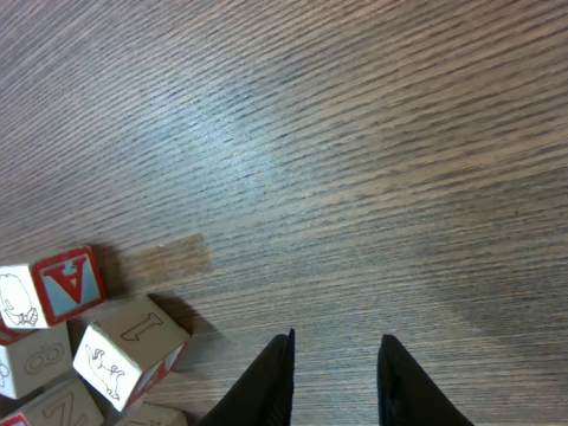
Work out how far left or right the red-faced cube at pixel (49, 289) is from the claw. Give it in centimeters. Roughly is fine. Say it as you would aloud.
Twelve centimetres left.
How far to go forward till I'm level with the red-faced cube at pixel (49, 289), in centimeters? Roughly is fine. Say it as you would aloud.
Six centimetres.
